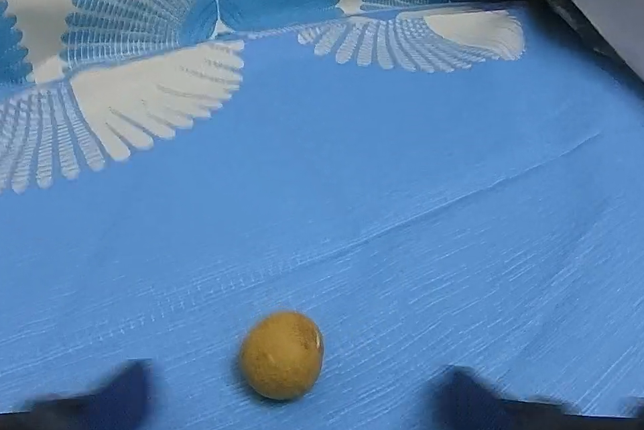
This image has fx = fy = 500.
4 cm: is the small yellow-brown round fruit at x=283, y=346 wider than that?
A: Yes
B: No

B

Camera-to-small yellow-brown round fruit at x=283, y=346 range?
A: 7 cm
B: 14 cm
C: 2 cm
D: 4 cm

B

